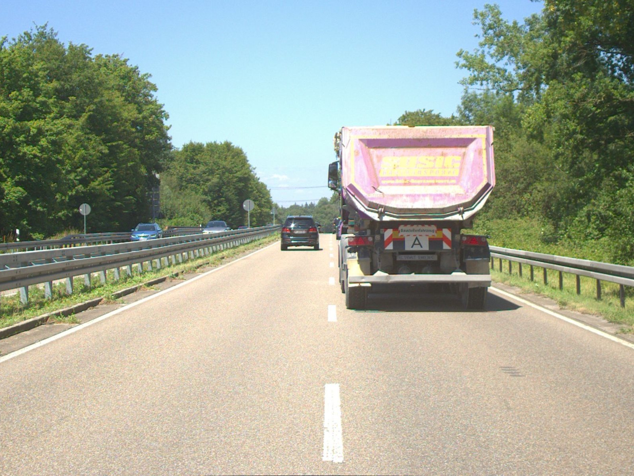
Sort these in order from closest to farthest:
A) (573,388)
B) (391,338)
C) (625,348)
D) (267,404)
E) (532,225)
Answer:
(267,404) < (573,388) < (625,348) < (391,338) < (532,225)

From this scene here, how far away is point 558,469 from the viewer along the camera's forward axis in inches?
336

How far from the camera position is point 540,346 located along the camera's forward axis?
17.0 m

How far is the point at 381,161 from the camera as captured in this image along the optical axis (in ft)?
70.0

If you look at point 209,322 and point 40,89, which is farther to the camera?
point 40,89

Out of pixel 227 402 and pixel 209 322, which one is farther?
pixel 209 322

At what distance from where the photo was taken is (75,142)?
3063 inches

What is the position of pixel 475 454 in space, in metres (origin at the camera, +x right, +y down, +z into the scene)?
(1.06, 1.43, 9.05)

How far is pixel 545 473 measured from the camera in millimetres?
8358

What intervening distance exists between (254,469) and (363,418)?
2316mm

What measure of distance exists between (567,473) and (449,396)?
3.67 m

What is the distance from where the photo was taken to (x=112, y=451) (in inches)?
361

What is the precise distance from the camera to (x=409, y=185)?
2127cm

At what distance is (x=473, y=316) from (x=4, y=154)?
60661 millimetres

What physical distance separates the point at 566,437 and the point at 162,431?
9.66ft

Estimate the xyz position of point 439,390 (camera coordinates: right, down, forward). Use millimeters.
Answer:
(1122, 1383, 12451)

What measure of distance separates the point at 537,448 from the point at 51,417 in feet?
12.5

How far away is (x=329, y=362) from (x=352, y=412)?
4.01 metres

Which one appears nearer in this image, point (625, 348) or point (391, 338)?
point (625, 348)

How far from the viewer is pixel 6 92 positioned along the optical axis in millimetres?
76824

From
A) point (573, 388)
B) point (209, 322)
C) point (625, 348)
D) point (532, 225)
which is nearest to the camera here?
point (573, 388)

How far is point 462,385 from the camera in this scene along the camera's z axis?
12.9 meters

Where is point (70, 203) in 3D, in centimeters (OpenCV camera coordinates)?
(-1413, -197, 7753)
